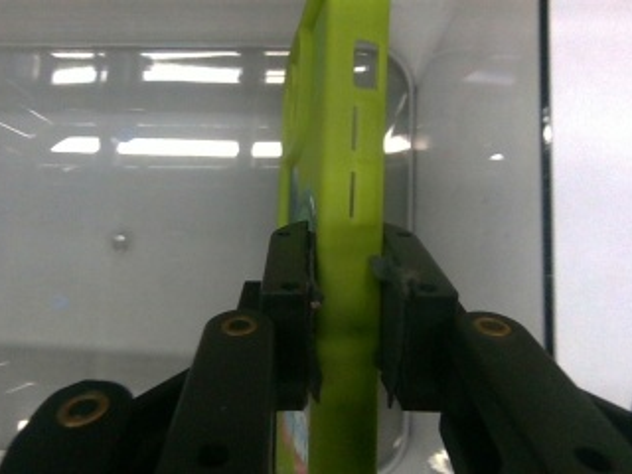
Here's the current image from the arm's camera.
Let me know whether the point at (257,60) is farther from the camera than 30 centimetres. True or false?
=> False
What's the z-distance of the point at (129,115) from the camera?
=> Approximately 17.0 centimetres
Depth-wise, the point at (178,328) or the point at (281,293): which comes first?
=> The point at (281,293)
what is distance of the point at (411,204) to the camera
=> Approximately 16.4 centimetres
Depth reading at the point at (350,421)?
=> Approximately 8.8 centimetres
What's the camera's distance to the point at (186,243)?
=> Approximately 16.6 centimetres
Any idea how far the point at (129,115) is from the point at (281,293)?
=> Approximately 13.1 centimetres
dist the point at (257,60) to the point at (411,204)?
=> Approximately 8.4 centimetres
